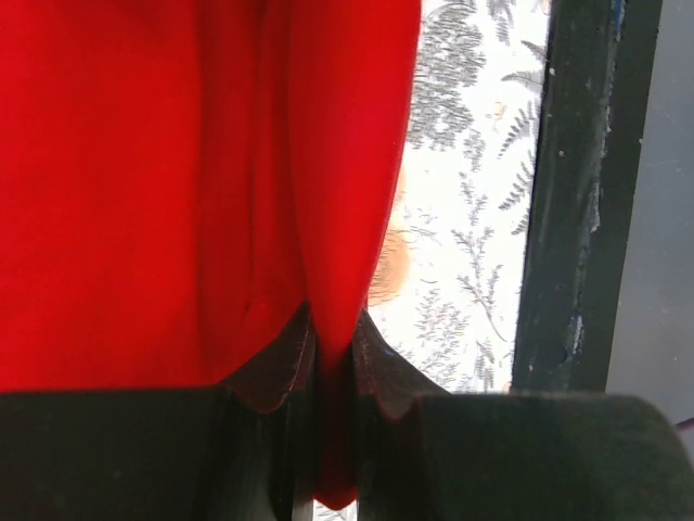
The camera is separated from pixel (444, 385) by 24.4 cm.
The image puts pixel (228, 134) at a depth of 15.8 cm.
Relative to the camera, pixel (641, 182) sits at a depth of 33.3 cm.
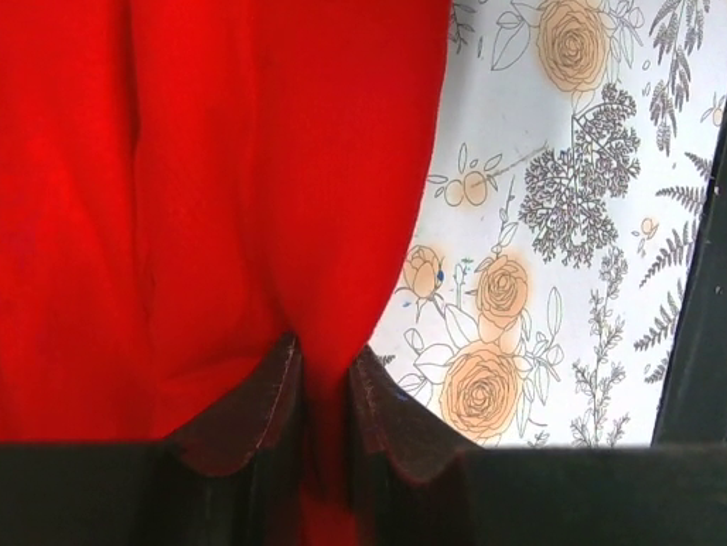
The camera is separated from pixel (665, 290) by 27.3 cm.
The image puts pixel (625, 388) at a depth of 26.5 cm.
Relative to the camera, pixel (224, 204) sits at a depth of 14.5 cm.
